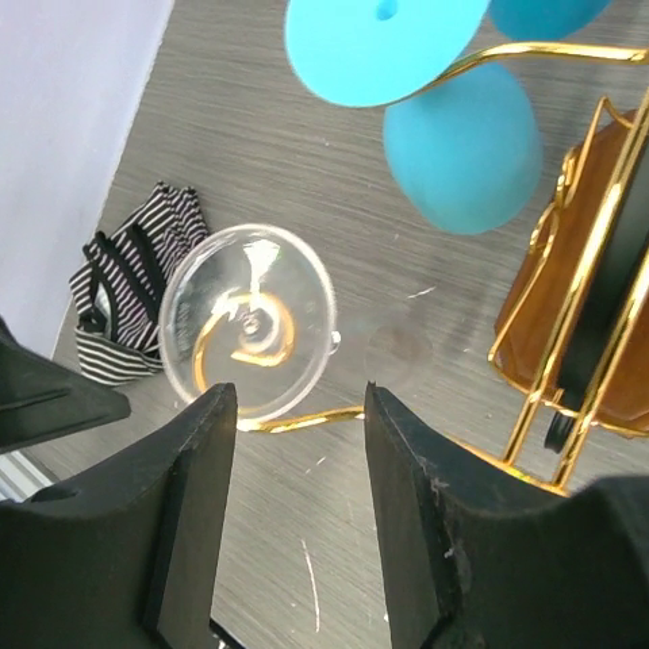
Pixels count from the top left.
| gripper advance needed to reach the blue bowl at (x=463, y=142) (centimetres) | 14.2 |
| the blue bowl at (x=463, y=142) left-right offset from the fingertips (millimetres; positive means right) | +75 |
